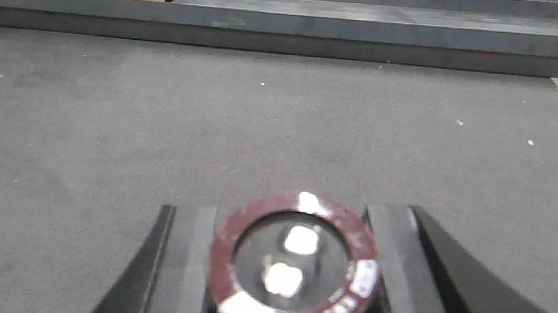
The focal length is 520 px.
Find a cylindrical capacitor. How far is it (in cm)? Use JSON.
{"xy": [294, 276], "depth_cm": 8.8}
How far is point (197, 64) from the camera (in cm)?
88.7
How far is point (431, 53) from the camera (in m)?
0.914
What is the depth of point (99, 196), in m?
0.598
